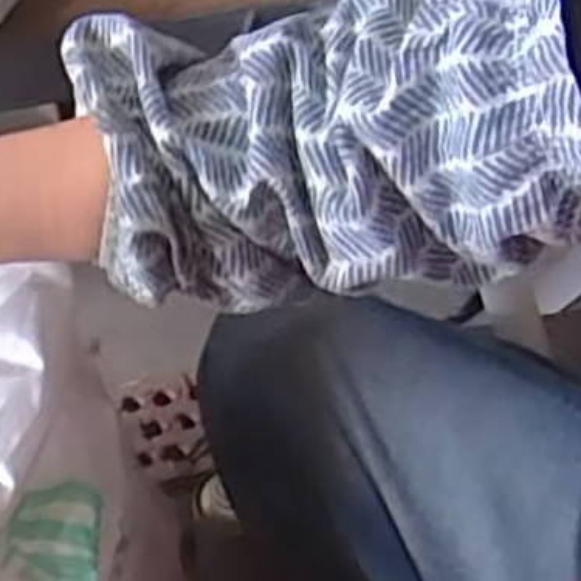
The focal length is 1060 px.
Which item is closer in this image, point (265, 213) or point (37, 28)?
point (265, 213)

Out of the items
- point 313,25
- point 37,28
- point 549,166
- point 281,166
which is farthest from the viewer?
point 37,28

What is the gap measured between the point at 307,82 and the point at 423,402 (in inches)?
8.54

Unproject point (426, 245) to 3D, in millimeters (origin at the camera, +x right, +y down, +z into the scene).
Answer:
(52, -17, 406)

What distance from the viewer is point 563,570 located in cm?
51.1

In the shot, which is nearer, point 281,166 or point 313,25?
point 281,166

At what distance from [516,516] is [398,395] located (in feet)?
0.272

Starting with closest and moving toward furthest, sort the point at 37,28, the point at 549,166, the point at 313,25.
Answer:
the point at 549,166, the point at 313,25, the point at 37,28

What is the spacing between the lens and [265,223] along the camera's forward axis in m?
0.401

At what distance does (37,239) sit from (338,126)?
0.130 m

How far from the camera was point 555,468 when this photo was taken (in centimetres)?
52.9

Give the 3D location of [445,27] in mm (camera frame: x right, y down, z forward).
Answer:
(51, -87, 351)

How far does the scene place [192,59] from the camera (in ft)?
1.427

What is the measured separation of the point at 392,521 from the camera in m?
0.558

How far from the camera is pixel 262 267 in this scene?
41.5 cm

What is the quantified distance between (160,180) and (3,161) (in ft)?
0.229

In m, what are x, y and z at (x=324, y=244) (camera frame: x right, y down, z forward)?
(0.013, -0.018, 0.401)

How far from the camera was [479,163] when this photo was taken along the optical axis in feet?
1.143

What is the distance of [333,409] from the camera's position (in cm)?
57.3

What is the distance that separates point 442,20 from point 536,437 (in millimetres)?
256

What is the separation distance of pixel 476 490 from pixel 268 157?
0.231 metres

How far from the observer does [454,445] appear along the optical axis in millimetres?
539
